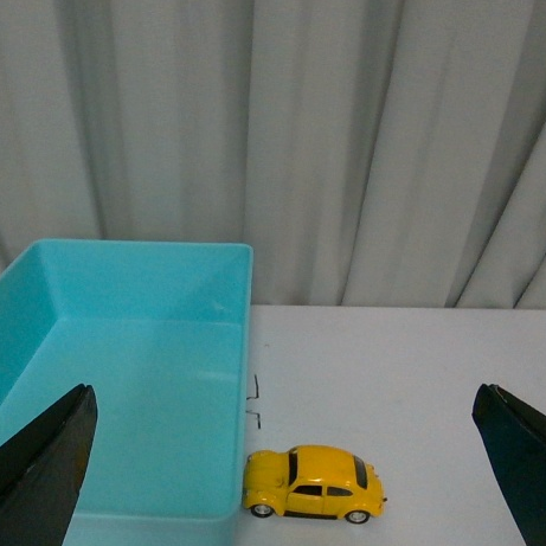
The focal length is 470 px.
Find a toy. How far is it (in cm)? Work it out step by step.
Location: (314, 481)
Opposite edges: (312, 518), (317, 445)
Apparent size = √((317 - 312)² + (518 - 445)²) = 73 px
Actual size ≈ 5.2 cm
Depth = focal length · actual size / apparent size = 470 · 5.2 / 73 = 33.5 cm
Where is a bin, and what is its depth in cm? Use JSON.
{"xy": [154, 406], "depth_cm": 44.3}
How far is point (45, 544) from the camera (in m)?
0.08
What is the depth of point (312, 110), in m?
0.46
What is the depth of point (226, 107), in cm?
46.5
